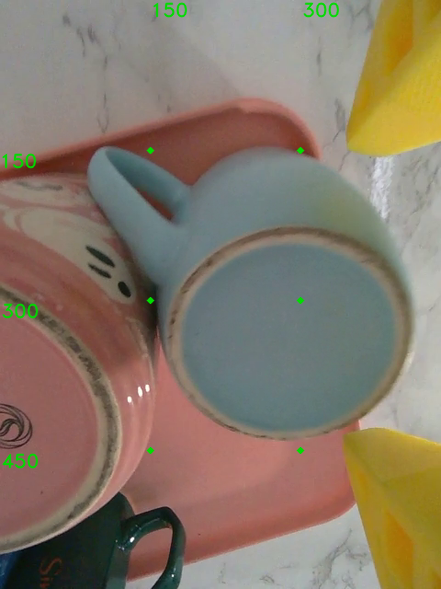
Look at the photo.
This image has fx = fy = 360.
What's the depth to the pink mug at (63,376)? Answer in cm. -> about 7.2 cm
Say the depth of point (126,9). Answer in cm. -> about 14.8 cm
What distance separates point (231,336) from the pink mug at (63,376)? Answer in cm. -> about 3.6 cm
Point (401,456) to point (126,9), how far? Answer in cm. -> about 18.6 cm
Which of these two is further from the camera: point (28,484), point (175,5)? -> point (175,5)
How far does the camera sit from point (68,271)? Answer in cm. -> about 7.3 cm
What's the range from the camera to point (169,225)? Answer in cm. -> about 9.2 cm
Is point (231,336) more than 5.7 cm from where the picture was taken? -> yes
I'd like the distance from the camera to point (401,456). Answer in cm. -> about 8.0 cm
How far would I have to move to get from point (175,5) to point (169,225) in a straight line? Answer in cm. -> about 11.8 cm
